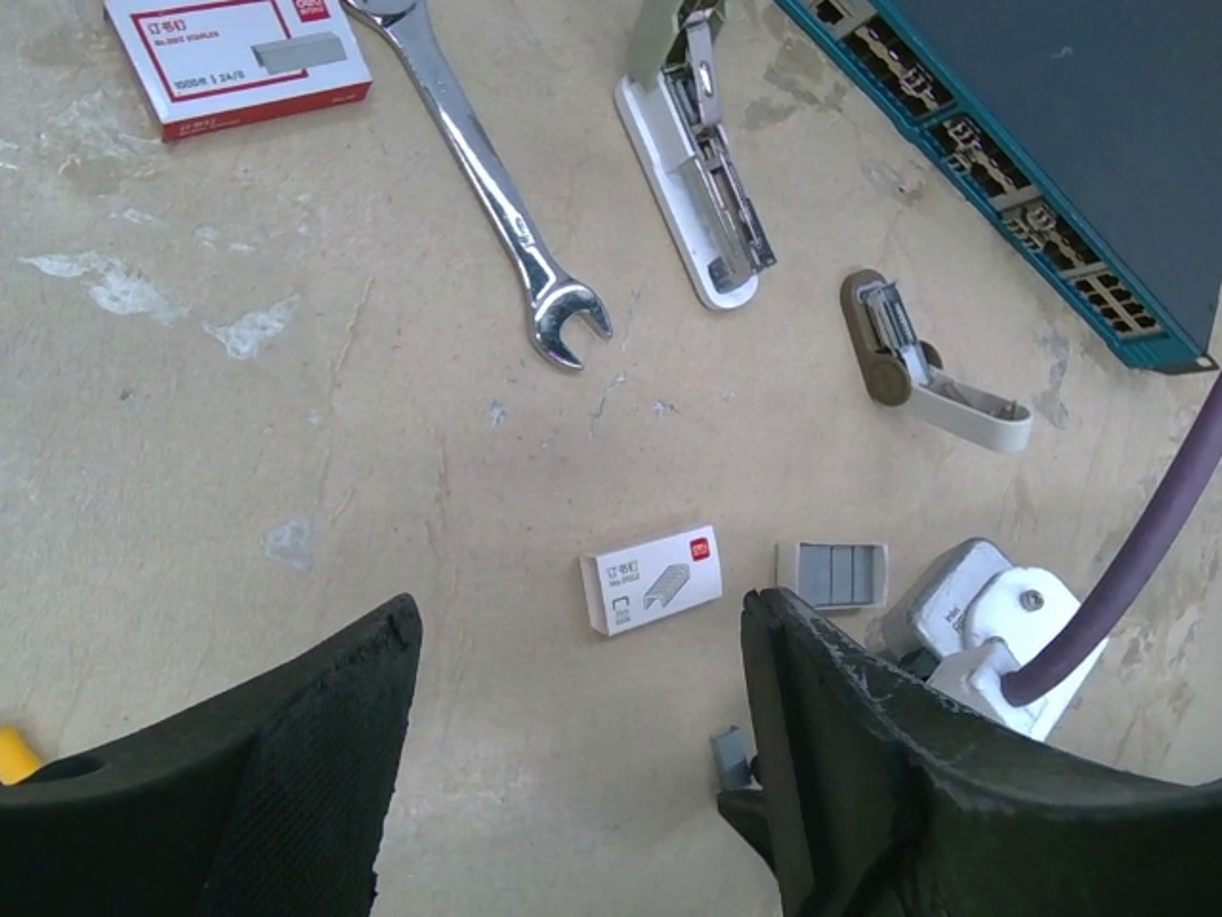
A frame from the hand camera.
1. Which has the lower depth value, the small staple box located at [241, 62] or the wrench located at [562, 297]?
Should be the small staple box.
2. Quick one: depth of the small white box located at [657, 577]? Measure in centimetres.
31.9 cm from the camera.
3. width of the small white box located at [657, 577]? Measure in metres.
0.030 m, roughly.
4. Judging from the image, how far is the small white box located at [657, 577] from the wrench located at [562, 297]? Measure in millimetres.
Around 115 mm, point to point.
